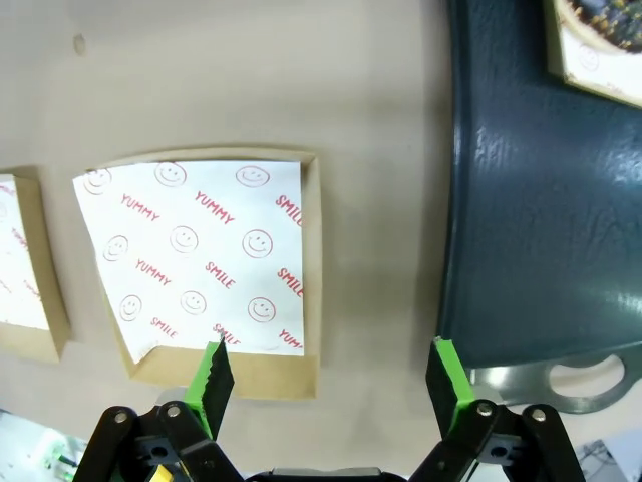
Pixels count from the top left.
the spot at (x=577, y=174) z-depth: 0.182 metres.
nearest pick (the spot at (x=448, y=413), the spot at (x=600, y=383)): The spot at (x=448, y=413).
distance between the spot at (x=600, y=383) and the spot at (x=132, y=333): 0.353 metres.
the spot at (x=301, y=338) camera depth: 0.227 metres.
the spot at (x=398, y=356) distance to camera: 0.231 metres.
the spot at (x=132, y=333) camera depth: 0.213 metres.
